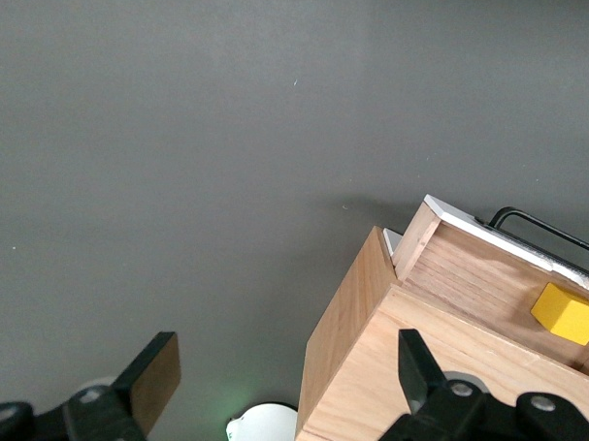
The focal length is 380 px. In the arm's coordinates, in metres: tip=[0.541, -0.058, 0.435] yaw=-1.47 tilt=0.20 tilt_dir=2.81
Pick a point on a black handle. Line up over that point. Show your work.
Black handle: at (576, 241)
Where the gripper would land: (329, 176)
Offset right in the image ≈ 0.295 m
Offset up in the image ≈ -0.053 m
Image right, in the arm's axes = (cos(yaw), sin(yaw)) = (cos(-1.47), sin(-1.47)) = (0.101, -0.995)
Image up, in the arm's axes = (-sin(yaw), cos(yaw)) = (0.995, 0.101)
Move = offset right * image right + offset up * image up = 0.295 * (0.101, -0.995) + (-0.053) * (0.995, 0.101) = (-0.023, -0.299) m
Goal = tip + move = (0.541, -0.058) + (-0.023, -0.299) = (0.518, -0.357) m
Distance to move = sqrt((-0.023)^2 + (-0.299)^2) = 0.300 m
Lined up before the move (within 0.02 m)? 0.300 >= 0.02, so no
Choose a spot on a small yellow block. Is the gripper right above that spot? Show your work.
Small yellow block: at (568, 315)
Where the gripper would land: (329, 176)
Offset right in the image ≈ 0.291 m
Offset up in the image ≈ -0.142 m
Image right, in the arm's axes = (cos(yaw), sin(yaw)) = (cos(-1.47), sin(-1.47)) = (0.101, -0.995)
Image up, in the arm's axes = (-sin(yaw), cos(yaw)) = (0.995, 0.101)
Move = offset right * image right + offset up * image up = 0.291 * (0.101, -0.995) + (-0.142) * (0.995, 0.101) = (-0.112, -0.304) m
Goal = tip + move = (0.541, -0.058) + (-0.112, -0.304) = (0.429, -0.362) m
Distance to move = sqrt((-0.112)^2 + (-0.304)^2) = 0.324 m
Lined up (within 0.02 m)? 0.324 >= 0.02, so no
